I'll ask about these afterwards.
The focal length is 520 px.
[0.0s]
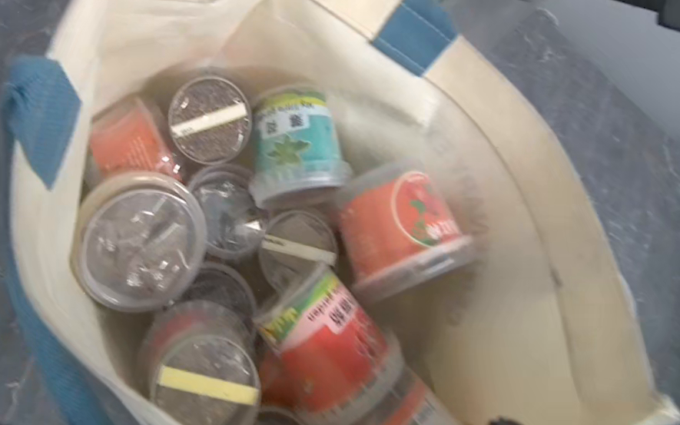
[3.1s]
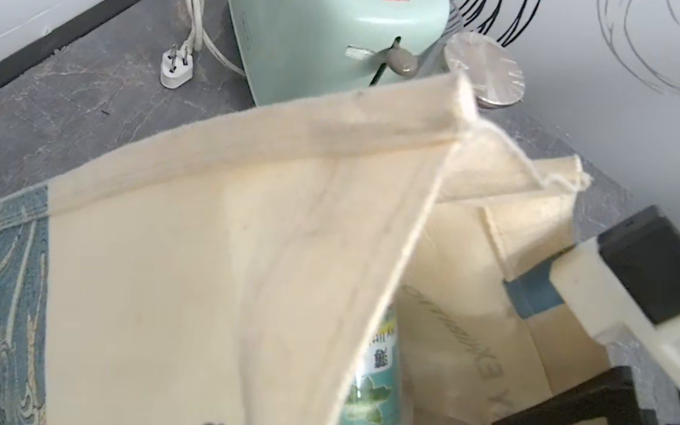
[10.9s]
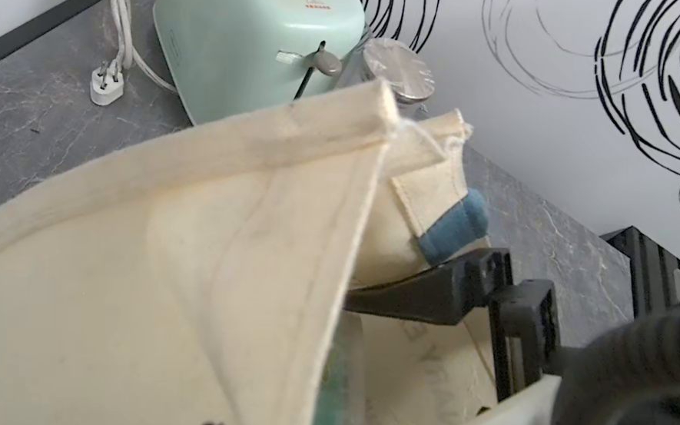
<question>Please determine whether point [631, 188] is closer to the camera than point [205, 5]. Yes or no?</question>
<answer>no</answer>
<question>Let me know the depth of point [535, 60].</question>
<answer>685 mm</answer>
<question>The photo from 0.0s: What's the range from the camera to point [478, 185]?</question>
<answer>343 mm</answer>
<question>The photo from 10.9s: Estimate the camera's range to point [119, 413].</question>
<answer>129 mm</answer>
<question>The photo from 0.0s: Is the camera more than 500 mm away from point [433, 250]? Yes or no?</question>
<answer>no</answer>
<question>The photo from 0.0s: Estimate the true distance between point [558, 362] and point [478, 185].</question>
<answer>101 mm</answer>
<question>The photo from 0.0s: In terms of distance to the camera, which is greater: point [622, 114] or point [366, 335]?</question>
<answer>point [622, 114]</answer>
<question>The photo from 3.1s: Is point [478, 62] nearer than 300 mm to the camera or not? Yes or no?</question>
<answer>no</answer>
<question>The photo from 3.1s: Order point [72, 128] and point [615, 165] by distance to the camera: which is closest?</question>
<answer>point [72, 128]</answer>
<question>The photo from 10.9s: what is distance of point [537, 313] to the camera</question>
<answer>240 mm</answer>
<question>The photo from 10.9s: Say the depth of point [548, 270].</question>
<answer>659 mm</answer>
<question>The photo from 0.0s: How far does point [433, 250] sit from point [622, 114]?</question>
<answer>500 mm</answer>
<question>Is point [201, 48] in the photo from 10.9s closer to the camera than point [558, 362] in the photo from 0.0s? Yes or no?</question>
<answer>no</answer>
